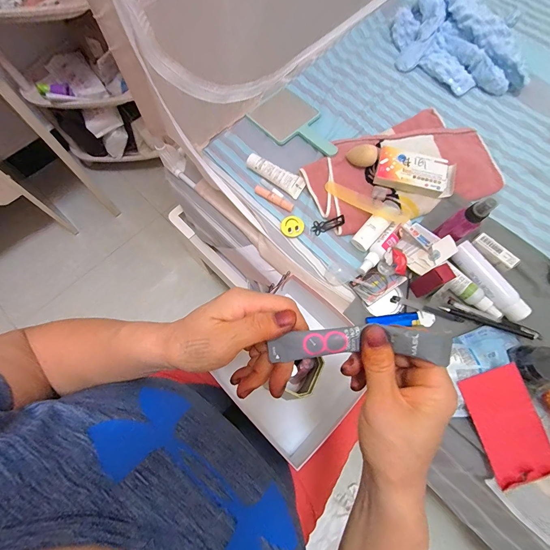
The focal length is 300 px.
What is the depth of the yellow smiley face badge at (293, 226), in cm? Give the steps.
Opposite edges: (280, 226), (304, 226)
Actual span ≈ 4.6 cm
Span in the image = 304 - 280 = 24 px
Depth = focal length * actual span / span in the image = 300 * 4.6 / 24 = 57.5 cm
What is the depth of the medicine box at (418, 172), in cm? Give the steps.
Opposite edges: (377, 165), (453, 181)
Actual span ≈ 14.4 cm
Span in the image = sqrt((453 - 377)^2 + (181 - 165)^2) = 78 px
Depth = focal length * actual span / span in the image = 300 * 14.4 / 78 = 55.4 cm
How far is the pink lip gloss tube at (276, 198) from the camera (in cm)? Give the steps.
Opposite edges: (254, 187), (292, 209)
Actual span ≈ 8.4 cm
Span in the image = sqrt((292 - 254)^2 + (209 - 187)^2) = 44 px
Depth = focal length * actual span / span in the image = 300 * 8.4 / 44 = 57.3 cm
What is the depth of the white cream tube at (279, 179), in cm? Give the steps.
Opposite edges: (249, 155), (302, 191)
Actual span ≈ 12.4 cm
Span in the image = sqrt((302 - 249)^2 + (191 - 155)^2) = 64 px
Depth = focal length * actual span / span in the image = 300 * 12.4 / 64 = 58.1 cm
